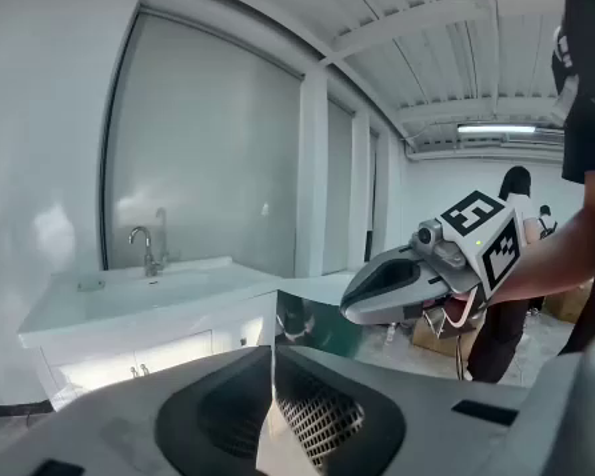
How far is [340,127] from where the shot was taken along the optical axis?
2.241m

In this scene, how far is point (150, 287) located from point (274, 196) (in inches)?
44.86

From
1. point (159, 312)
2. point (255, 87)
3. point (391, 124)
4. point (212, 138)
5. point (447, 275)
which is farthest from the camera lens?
point (391, 124)

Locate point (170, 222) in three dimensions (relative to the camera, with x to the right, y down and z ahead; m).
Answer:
(-0.743, -0.102, 1.039)

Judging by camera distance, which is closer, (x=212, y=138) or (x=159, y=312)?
(x=159, y=312)

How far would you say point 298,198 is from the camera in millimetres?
1832

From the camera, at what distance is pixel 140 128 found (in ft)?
2.820

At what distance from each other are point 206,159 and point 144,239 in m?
0.632

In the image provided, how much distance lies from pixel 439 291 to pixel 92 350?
31.56 inches

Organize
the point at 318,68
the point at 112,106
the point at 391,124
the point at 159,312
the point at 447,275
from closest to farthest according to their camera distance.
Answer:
the point at 447,275 → the point at 159,312 → the point at 112,106 → the point at 318,68 → the point at 391,124

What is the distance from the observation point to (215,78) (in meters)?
1.145

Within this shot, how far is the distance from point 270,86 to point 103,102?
1.296 metres

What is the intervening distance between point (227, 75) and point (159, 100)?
57.1 centimetres

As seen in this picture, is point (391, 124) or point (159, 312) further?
point (391, 124)

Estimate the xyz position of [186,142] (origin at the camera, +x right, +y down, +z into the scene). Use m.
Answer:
(-0.668, -0.607, 1.065)

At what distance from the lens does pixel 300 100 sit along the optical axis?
177.3cm

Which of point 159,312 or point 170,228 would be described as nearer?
point 159,312

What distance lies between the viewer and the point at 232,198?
1342 millimetres

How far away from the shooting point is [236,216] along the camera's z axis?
1.376m

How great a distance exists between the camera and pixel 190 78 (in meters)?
1.019

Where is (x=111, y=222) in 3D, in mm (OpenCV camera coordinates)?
(-971, -99, 798)

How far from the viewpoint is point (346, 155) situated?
234.3cm

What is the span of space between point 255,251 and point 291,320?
631mm
